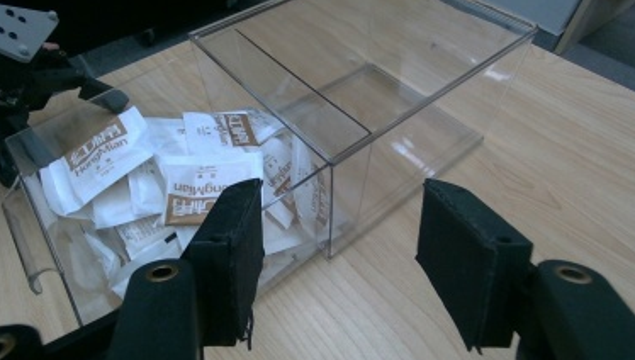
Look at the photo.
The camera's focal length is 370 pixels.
(1) Quick sanity check: pixel column 179, row 294 more than 1 in out from the camera?
Solution: yes
(2) Depth of pixel column 106, row 304 from the viewer in inches? Just the number.
Solution: 7.9
(3) How much farther away does pixel column 593, row 145 sit than pixel column 403, row 303 in inches? Just the number.
Solution: 3.3
(4) camera to pixel column 374, row 284 distance pls
Measure in inches. Just the number.
Solution: 10.2
